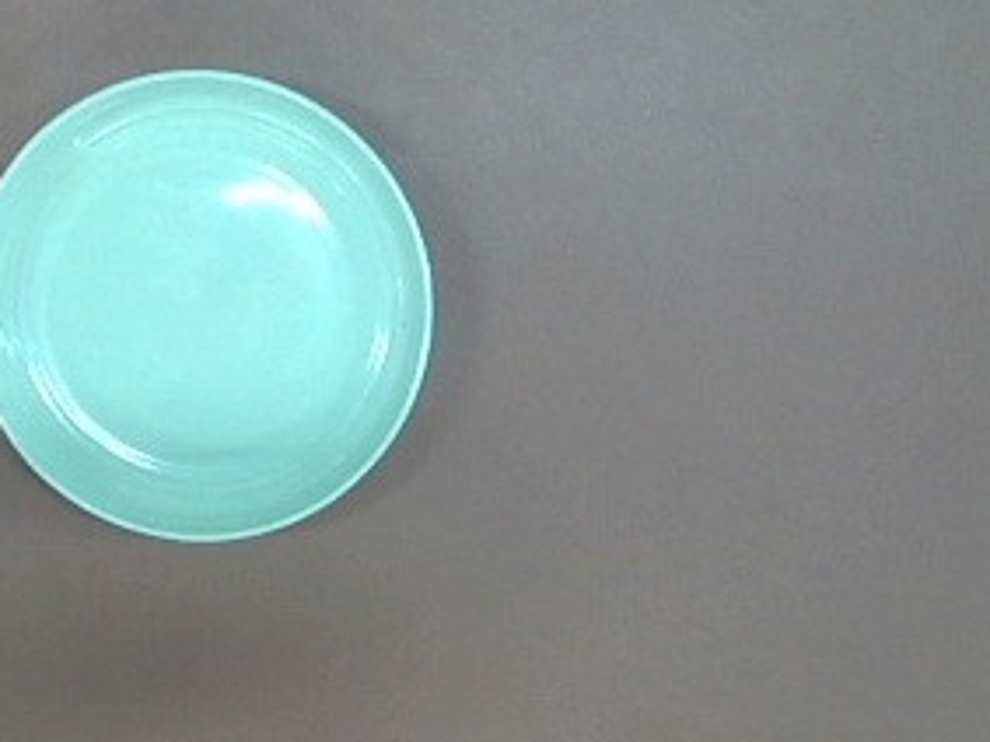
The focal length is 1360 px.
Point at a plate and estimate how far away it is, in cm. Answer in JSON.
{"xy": [201, 302], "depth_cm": 59.5}
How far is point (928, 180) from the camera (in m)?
0.57
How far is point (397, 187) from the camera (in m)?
0.56
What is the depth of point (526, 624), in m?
0.62
